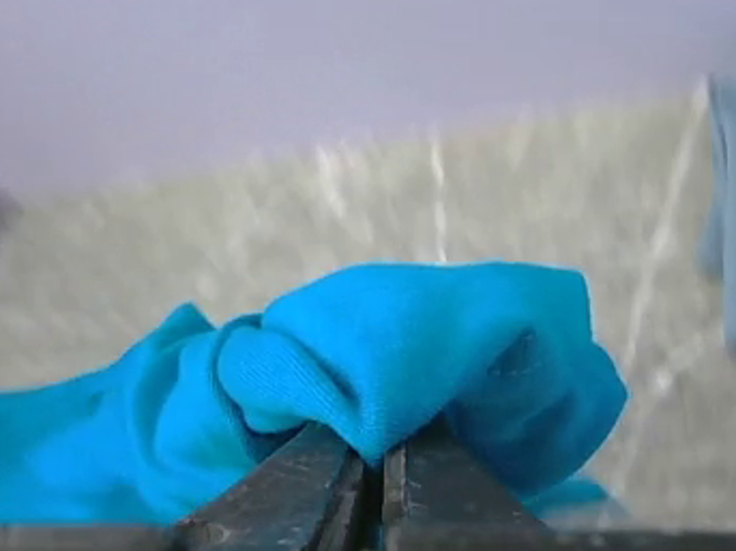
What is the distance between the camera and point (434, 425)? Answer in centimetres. 10.9 centimeters.
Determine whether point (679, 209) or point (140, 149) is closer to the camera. Point (679, 209) is nearer.
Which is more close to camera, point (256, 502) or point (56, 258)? Going with point (256, 502).
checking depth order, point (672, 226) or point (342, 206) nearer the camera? Point (672, 226).
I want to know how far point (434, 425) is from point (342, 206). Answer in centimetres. It's about 69.2 centimeters.
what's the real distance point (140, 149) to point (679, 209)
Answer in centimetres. Around 56.2 centimeters, point to point.
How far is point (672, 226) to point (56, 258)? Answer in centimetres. About 64.4 centimeters.
